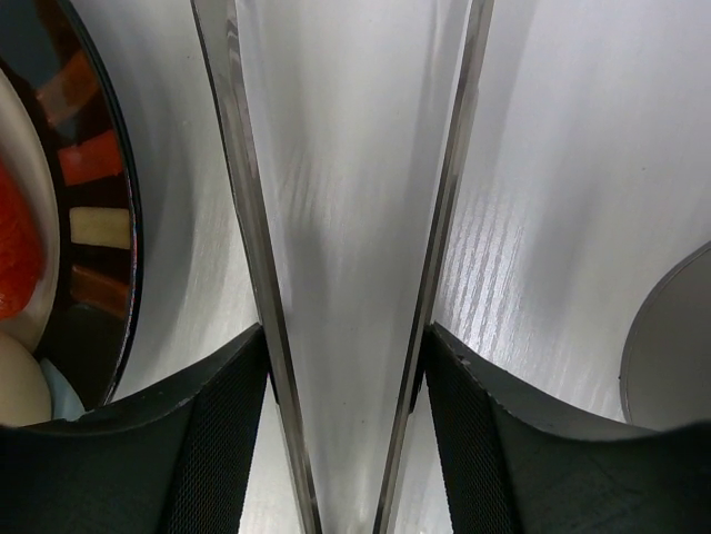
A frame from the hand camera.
Which one is more distant from the lens: the spot at (694, 386) or the spot at (484, 482)? Tell me briefly.
Answer:
It would be the spot at (694, 386).
Which one is more distant from the lens: the spot at (104, 240) or the spot at (296, 293)? Tell me briefly.
Answer:
It would be the spot at (296, 293).
Compute the norm of the vector from the spot at (296, 293) to the spot at (694, 386). Tell me briefly.
Answer:
Roughly 125 millimetres.
How far apart are the spot at (539, 140) and the spot at (301, 426) in real space, point to point? Tell me briefly.
Answer:
About 127 millimetres, straight-line.
Estimate the real-world distance between the spot at (104, 240) and the spot at (484, 482). Tell me briefly.
Answer:
119 millimetres
